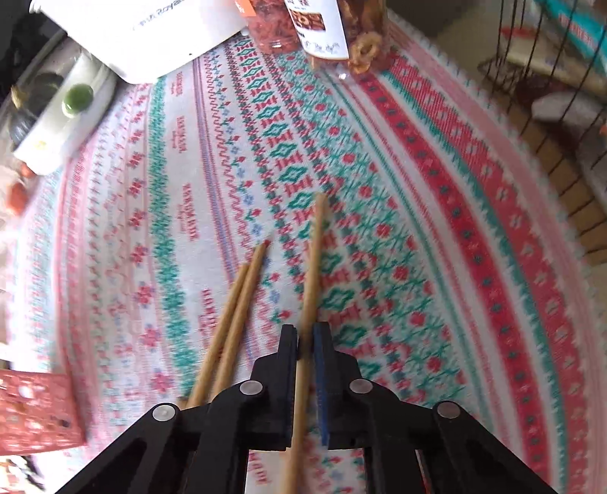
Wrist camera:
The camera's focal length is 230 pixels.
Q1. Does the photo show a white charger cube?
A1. No

Q2. Check if the spot at [242, 220] is closer to camera than the spot at [358, 434].
A2. No

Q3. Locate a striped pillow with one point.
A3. No striped pillow visible

